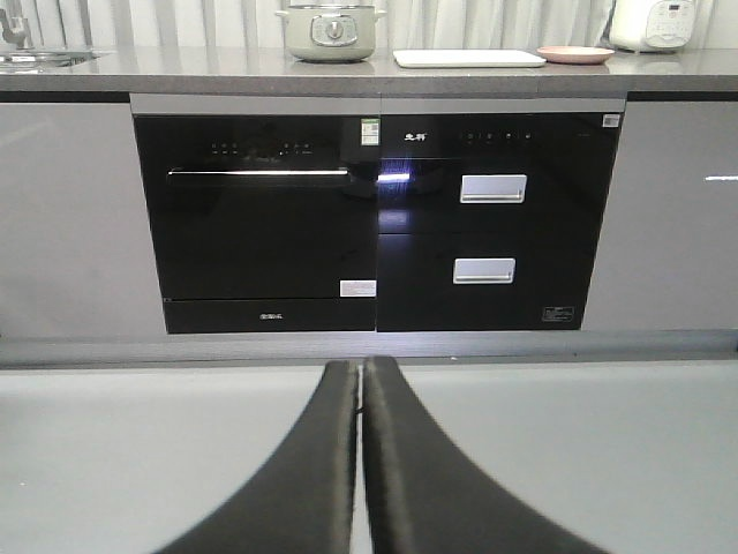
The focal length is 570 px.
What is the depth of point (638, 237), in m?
1.53
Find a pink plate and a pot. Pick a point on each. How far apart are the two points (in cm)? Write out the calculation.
Pink plate: pixel (559, 54), depth ~ 150.0 cm
Pot: pixel (321, 31), depth ~ 145.1 cm
Gap across the image ~ 62.3 cm
Depth gap = 150.0 - 145.1 = 4.9 cm
Total distance = sqrt(gap across the image**2 + depth gap**2) = sqrt(62.3**2 + 4.9**2) = 62.5 cm
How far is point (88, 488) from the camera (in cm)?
125.5
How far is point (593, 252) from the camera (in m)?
1.54
